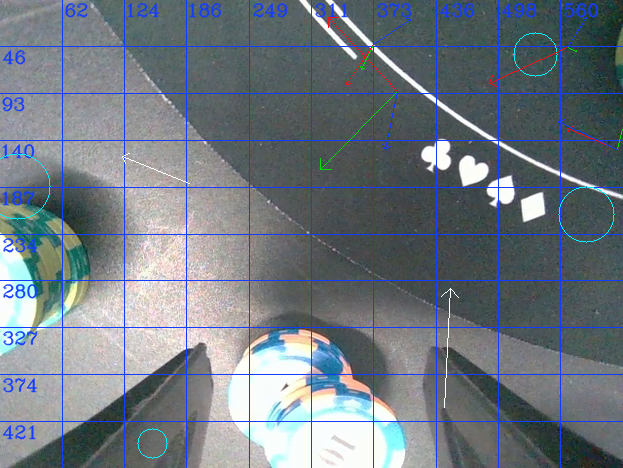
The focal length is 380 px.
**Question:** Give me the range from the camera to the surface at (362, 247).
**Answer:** 0.116 metres

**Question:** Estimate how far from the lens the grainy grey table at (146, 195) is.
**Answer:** 0.117 metres

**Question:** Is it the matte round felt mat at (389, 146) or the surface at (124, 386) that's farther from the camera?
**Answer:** The surface at (124, 386)

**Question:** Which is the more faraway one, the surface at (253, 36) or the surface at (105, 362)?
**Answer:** The surface at (105, 362)

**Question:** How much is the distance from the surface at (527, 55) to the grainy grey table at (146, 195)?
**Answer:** 0.116 metres

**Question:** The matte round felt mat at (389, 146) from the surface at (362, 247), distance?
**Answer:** 0.030 metres

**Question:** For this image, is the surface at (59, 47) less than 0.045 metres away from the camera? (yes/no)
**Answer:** No

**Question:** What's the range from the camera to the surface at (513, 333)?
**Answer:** 0.120 metres

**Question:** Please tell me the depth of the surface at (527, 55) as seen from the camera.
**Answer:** 0.102 metres

